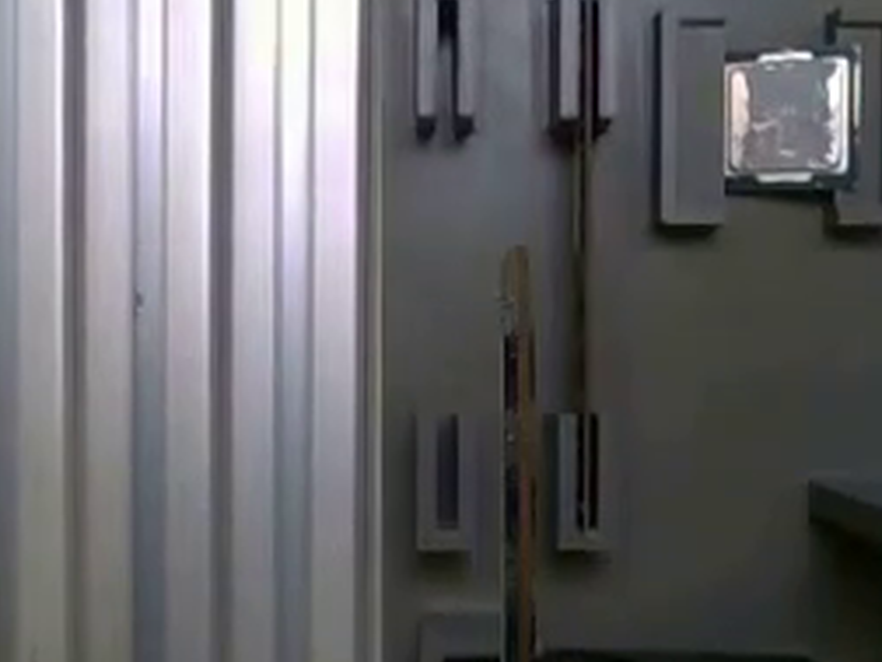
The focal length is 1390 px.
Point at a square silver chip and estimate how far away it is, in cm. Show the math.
Pixel: (792, 99)
Edges: (791, 50), (791, 187)
Size in pixels = 187 − 50 = 137 px
Real size ≈ 3.5 cm
Distance = focal length × real size / size in pixels = 1390 × 3.5 / 137 = 35.5 cm
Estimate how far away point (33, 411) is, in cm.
37.2
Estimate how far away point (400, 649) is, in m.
0.38
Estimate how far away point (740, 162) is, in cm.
36.5
